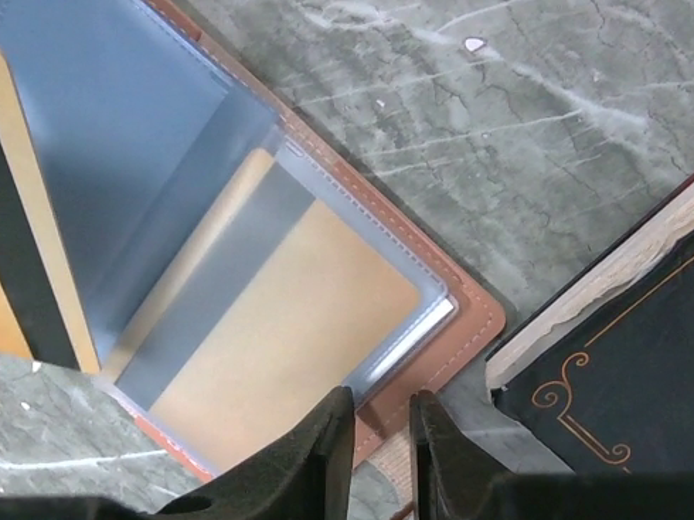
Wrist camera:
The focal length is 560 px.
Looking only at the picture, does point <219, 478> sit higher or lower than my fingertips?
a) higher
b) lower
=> b
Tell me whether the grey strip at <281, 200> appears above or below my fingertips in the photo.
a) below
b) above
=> b
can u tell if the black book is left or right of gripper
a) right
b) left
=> a
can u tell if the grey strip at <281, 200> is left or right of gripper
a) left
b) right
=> a
